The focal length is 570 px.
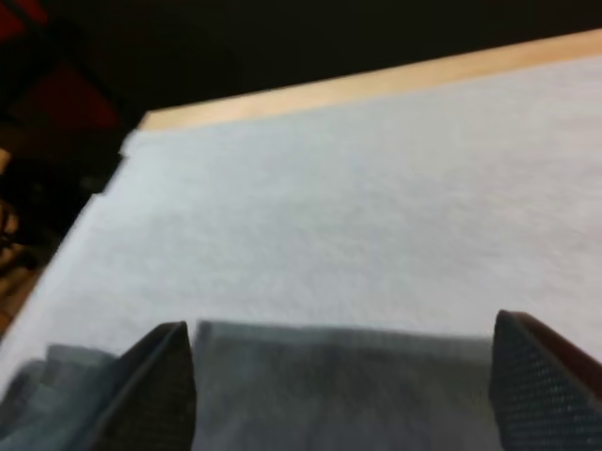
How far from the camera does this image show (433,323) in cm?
41.4

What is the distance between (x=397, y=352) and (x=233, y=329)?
0.162 meters

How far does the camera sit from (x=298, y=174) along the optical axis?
583 millimetres

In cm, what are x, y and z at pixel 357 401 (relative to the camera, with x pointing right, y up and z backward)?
(3.6, -12.0, -41.1)

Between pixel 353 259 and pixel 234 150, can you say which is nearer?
pixel 353 259

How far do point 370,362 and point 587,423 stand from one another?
348mm

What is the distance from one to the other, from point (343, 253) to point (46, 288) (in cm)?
41.6

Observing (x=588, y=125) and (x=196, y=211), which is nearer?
(x=588, y=125)

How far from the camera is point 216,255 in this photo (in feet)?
1.901

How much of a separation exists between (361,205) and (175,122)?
1.206ft

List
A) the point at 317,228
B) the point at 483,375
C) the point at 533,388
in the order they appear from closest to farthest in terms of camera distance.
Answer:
the point at 533,388 → the point at 483,375 → the point at 317,228

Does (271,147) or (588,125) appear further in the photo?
(271,147)

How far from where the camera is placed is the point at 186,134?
29.25 inches

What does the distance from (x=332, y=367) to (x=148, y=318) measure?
0.231 meters

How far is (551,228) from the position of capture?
40.7cm

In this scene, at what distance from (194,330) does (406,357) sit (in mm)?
218

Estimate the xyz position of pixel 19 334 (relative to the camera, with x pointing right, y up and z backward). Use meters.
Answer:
(-0.341, -0.119, -0.683)

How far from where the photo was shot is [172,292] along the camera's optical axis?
0.583 meters

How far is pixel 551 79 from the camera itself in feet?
1.574

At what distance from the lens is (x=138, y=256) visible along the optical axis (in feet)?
2.124

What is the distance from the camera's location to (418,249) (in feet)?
1.495

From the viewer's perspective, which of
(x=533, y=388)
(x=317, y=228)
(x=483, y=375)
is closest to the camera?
(x=533, y=388)

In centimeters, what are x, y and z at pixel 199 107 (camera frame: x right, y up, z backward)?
(-14.3, 16.8, -76.2)
